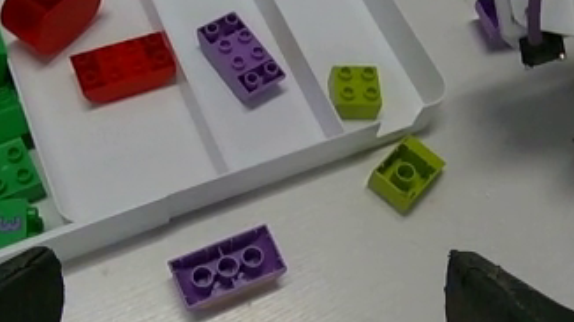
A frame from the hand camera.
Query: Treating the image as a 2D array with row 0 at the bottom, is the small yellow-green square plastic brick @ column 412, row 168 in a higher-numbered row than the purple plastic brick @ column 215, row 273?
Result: yes
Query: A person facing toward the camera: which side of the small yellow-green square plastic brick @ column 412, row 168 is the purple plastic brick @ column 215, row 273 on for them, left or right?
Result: right
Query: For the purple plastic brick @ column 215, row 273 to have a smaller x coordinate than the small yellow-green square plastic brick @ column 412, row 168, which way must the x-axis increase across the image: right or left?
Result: right
